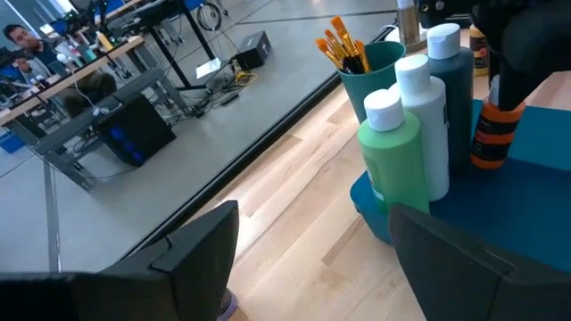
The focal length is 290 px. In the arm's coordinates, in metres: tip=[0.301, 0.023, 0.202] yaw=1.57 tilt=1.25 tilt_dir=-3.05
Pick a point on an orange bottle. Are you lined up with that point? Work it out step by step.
Orange bottle: at (492, 134)
Spot straight below the gripper: below the picture
Offset right in the picture: about 0.161 m
Offset up in the picture: about 0.161 m
Picture right, in the arm's axes = (cos(yaw), sin(yaw)) = (cos(1.57), sin(1.57)) = (0.001, 1.000)
Picture up, in the arm's axes = (-sin(yaw), cos(yaw)) = (-1.000, 0.001)
Move = offset right * picture right + offset up * picture up = 0.161 * (0.001, 1.000) + 0.161 * (-1.000, 0.001) = (-0.161, 0.161) m
Target = tip + move = (0.301, 0.023) + (-0.161, 0.161) = (0.140, 0.184) m
Length of the move = sqrt((-0.161)^2 + 0.161^2) = 0.228 m
Lined up (within 0.02 m)? 0.228 >= 0.02, so no
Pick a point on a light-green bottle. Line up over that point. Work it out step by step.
Light-green bottle: at (393, 152)
Spot straight below the gripper: below the picture
Offset right in the picture: about 0.053 m
Offset up in the picture: about 0.104 m
Picture right, in the arm's axes = (cos(yaw), sin(yaw)) = (cos(1.57), sin(1.57)) = (0.001, 1.000)
Picture up, in the arm's axes = (-sin(yaw), cos(yaw)) = (-1.000, 0.001)
Move = offset right * picture right + offset up * picture up = 0.053 * (0.001, 1.000) + 0.104 * (-1.000, 0.001) = (-0.104, 0.053) m
Target = tip + move = (0.301, 0.023) + (-0.104, 0.053) = (0.197, 0.076) m
Length of the move = sqrt((-0.104)^2 + 0.053^2) = 0.117 m
Lined up already (within 0.02 m)? 0.117 >= 0.02, so no
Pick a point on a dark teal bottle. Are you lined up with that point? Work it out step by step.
Dark teal bottle: at (451, 89)
Spot straight below the gripper: below the picture
Offset right in the picture: about 0.129 m
Offset up in the picture: about 0.182 m
Picture right, in the arm's axes = (cos(yaw), sin(yaw)) = (cos(1.57), sin(1.57)) = (0.001, 1.000)
Picture up, in the arm's axes = (-sin(yaw), cos(yaw)) = (-1.000, 0.001)
Move = offset right * picture right + offset up * picture up = 0.129 * (0.001, 1.000) + 0.182 * (-1.000, 0.001) = (-0.182, 0.129) m
Target = tip + move = (0.301, 0.023) + (-0.182, 0.129) = (0.119, 0.152) m
Length of the move = sqrt((-0.182)^2 + 0.129^2) = 0.223 m
Lined up (within 0.02 m)? 0.223 >= 0.02, so no
